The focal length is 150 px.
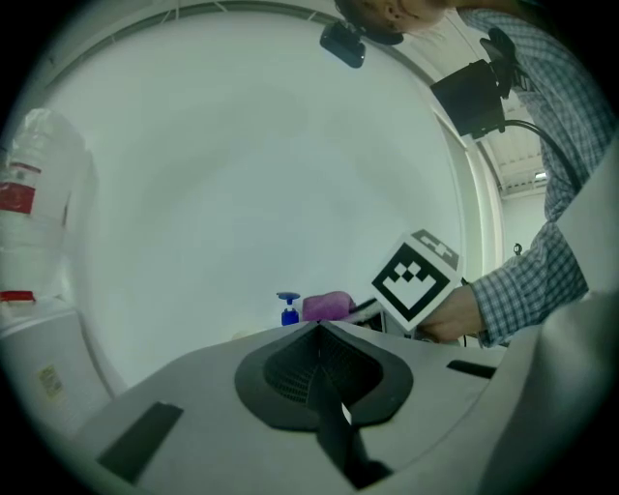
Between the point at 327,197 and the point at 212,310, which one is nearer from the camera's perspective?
the point at 212,310

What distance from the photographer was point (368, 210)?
0.36m

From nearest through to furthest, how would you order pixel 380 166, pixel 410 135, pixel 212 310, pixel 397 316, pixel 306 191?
pixel 397 316
pixel 212 310
pixel 306 191
pixel 380 166
pixel 410 135

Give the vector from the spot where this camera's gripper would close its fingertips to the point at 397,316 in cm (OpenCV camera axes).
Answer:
(7.0, 1.0, 0.4)

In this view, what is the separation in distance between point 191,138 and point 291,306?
439mm

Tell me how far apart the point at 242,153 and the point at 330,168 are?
206 millimetres

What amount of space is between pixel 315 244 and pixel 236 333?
24.5 centimetres

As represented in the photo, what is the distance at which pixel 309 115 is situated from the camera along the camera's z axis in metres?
0.32

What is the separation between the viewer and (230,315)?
0.25 meters

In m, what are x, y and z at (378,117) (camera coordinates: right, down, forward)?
(0.251, -0.483, 0.409)

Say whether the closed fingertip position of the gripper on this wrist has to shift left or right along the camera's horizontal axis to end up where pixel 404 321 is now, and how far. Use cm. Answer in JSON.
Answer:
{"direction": "right", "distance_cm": 7.5}

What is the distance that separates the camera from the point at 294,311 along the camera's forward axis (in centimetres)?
24.0

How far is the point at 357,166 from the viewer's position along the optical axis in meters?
0.36

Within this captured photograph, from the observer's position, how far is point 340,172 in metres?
0.34

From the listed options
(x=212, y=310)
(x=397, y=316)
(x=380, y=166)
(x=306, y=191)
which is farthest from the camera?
(x=380, y=166)

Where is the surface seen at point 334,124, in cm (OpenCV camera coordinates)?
(6.6, -35.2, 34.4)

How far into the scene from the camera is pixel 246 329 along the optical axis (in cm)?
25.3

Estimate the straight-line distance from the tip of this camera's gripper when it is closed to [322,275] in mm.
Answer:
201

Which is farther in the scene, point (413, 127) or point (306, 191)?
point (413, 127)

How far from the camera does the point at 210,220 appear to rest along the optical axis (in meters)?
0.24

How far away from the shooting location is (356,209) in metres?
0.35

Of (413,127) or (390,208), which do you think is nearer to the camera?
(390,208)

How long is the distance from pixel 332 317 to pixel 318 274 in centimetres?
10.2

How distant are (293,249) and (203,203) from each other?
0.666 ft

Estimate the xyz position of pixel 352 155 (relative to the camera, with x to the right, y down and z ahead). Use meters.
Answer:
(0.114, -0.252, 0.355)

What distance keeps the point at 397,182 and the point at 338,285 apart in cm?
37.2

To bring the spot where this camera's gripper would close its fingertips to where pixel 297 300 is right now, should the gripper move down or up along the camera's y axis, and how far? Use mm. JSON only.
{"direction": "down", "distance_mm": 58}
